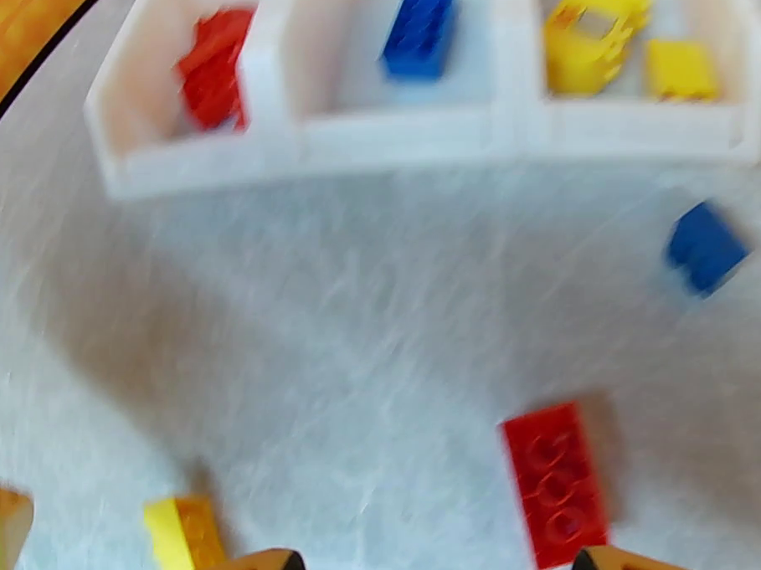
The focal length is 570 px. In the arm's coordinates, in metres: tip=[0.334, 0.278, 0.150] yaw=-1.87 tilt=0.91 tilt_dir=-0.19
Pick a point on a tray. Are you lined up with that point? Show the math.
Tray: pixel (420, 146)
Where the gripper would land, going straight down: (483, 533)
Offset right in the picture ≈ -0.020 m
Offset up in the picture ≈ 0.172 m
Picture right, in the arm's axes = (cos(yaw), sin(yaw)) = (cos(-1.87), sin(-1.87)) = (-0.295, -0.956)
Picture up, in the arm's axes = (-sin(yaw), cos(yaw)) = (0.956, -0.295)
Move = offset right × picture right + offset up × picture up = -0.020 × (-0.295, -0.956) + 0.172 × (0.956, -0.295) = (0.170, -0.032) m
Target = tip + move = (0.334, 0.278) + (0.170, -0.032) = (0.504, 0.246) m
Length of the move = √(0.170² + (-0.032)²) = 0.173 m
Lined up (within 0.02 m)? 0.173 ≥ 0.02, so no
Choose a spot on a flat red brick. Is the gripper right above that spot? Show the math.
Flat red brick: pixel (556, 482)
Where the gripper would land, going straight down: (483, 533)
Offset right in the picture ≈ 0.030 m
Offset up in the picture ≈ 0.020 m
Picture right, in the arm's axes = (cos(yaw), sin(yaw)) = (cos(-1.87), sin(-1.87)) = (-0.295, -0.956)
Picture up, in the arm's axes = (-sin(yaw), cos(yaw)) = (0.956, -0.295)
Move = offset right × picture right + offset up × picture up = 0.030 × (-0.295, -0.956) + 0.020 × (0.956, -0.295) = (0.010, -0.035) m
Target = tip + move = (0.334, 0.278) + (0.010, -0.035) = (0.344, 0.243) m
Length of the move = √(0.010² + (-0.035)²) = 0.036 m
Lined up (within 0.02 m)? 0.036 ≥ 0.02, so no
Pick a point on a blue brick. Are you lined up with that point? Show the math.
Blue brick: pixel (706, 250)
Where the gripper would land, going straight down: (483, 533)
Offset right in the picture ≈ 0.106 m
Offset up in the picture ≈ 0.109 m
Picture right, in the arm's axes = (cos(yaw), sin(yaw)) = (cos(-1.87), sin(-1.87)) = (-0.295, -0.956)
Picture up, in the arm's axes = (-sin(yaw), cos(yaw)) = (0.956, -0.295)
Move = offset right × picture right + offset up × picture up = 0.106 × (-0.295, -0.956) + 0.109 × (0.956, -0.295) = (0.073, -0.133) m
Target = tip + move = (0.334, 0.278) + (0.073, -0.133) = (0.407, 0.145) m
Length of the move = √(0.073² + (-0.133)²) = 0.152 m
Lined up (within 0.02 m)? 0.152 ≥ 0.02, so no
